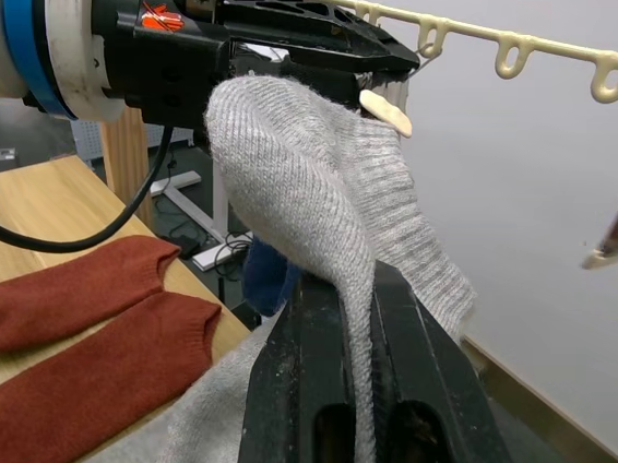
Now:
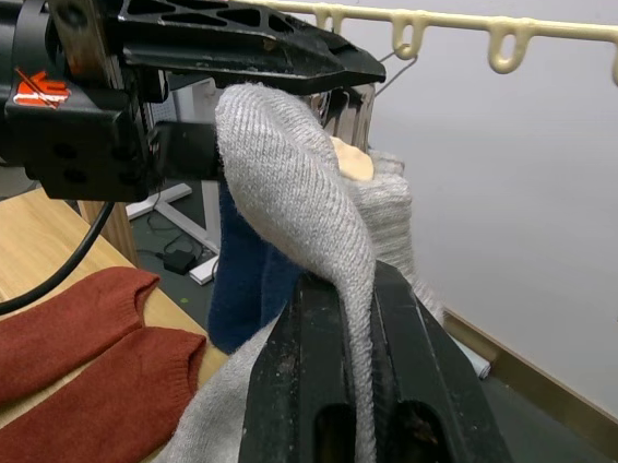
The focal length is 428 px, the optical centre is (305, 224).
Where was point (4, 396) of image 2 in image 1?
[34, 340]
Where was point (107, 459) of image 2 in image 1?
[126, 403]
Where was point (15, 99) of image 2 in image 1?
moved
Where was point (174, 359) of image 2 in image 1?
[191, 323]
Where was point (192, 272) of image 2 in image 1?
[195, 258]
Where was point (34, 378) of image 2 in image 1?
[61, 327]
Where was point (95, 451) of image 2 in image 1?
[116, 395]
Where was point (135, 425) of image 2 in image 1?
[153, 377]
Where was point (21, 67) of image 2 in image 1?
moved
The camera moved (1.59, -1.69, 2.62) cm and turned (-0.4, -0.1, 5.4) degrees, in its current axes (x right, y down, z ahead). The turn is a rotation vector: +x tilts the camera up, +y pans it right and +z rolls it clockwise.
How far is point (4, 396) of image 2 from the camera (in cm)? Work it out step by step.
Same point in image 1: (34, 340)
Lens distortion: small
Corrected for the turn = (34, 340) rotated by (0.4, 0.1, -5.4) degrees = (48, 362)
Shift in x = 48 - 4 = 44 px
Pixels from centre = 48 - 305 = -257 px
Depth = (focal length * move right - pixels from centre * move ahead) / shift = (428 * 1.59 - (-257) * 2.62) / 44 = (680.52 - (-673.34)) / 44 = 1353.86 / 44 = 30.8 cm
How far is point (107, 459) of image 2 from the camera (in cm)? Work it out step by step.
Same point in image 1: (126, 403)
Lens distortion: small
Corrected for the turn = (126, 403) rotated by (0.4, 0.1, -5.4) degrees = (145, 415)
Shift in y = 415 - 459 = -44 px
Pixels from centre = 415 - 224 = 191 px
Depth = (focal length * move down - pixels from centre * move ahead) / shift = (428 * (-1.69) - 191 * 2.62) / (-44) = (-723.32 - 500.42) / (-44) = -1223.74 / (-44) = 27.8 cm
